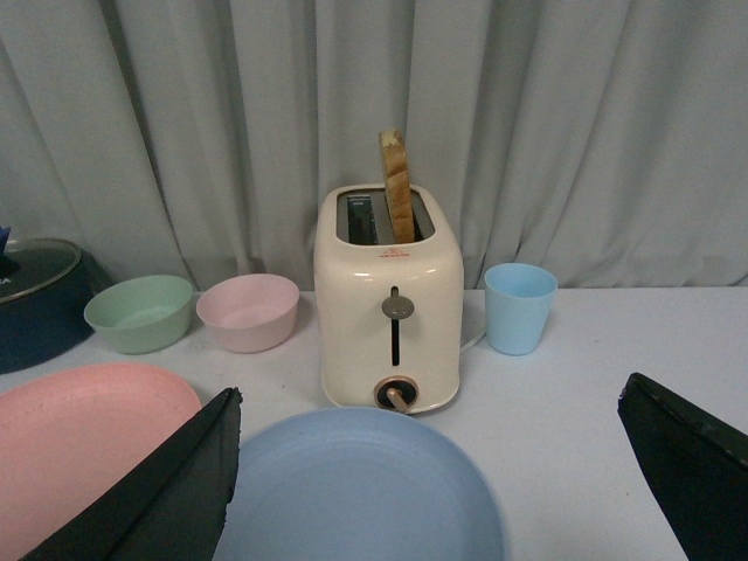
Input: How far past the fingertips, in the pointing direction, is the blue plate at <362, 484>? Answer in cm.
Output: 16.6 cm
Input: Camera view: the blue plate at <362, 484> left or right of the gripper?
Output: Left
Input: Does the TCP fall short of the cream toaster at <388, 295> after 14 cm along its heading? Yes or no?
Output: Yes
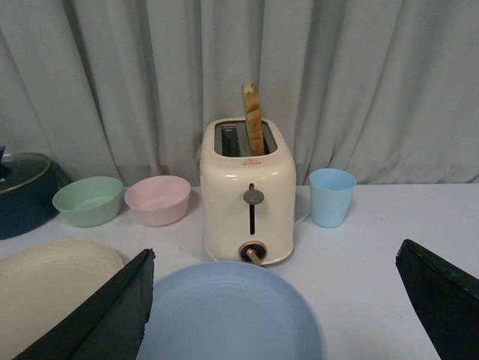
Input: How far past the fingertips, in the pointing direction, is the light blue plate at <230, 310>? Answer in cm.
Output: 16.5 cm
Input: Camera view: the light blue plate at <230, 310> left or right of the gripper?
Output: Left
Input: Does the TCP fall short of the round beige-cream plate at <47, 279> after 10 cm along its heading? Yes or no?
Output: Yes
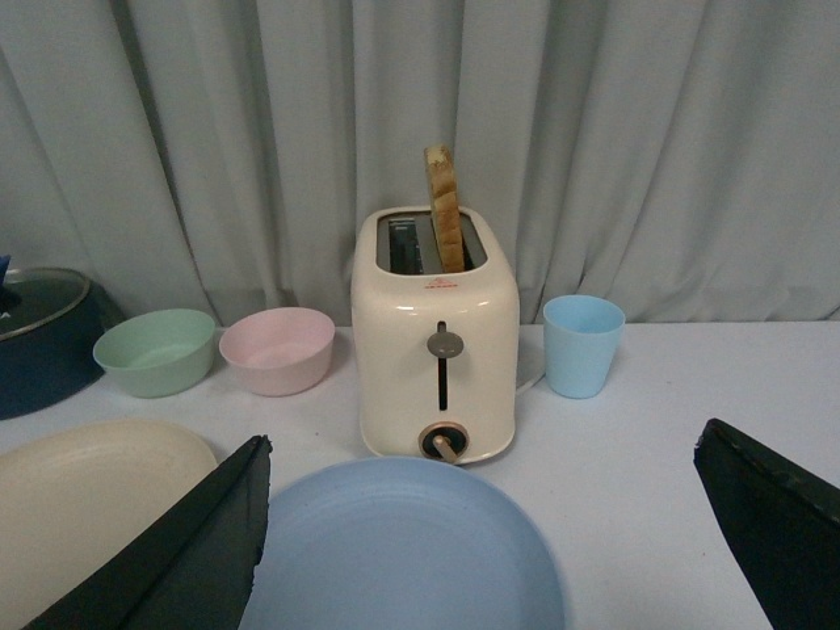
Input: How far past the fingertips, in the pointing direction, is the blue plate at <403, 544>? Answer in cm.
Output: 16.5 cm
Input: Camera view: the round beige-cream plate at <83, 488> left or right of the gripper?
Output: Left
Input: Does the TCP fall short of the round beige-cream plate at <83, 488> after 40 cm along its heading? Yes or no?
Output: No
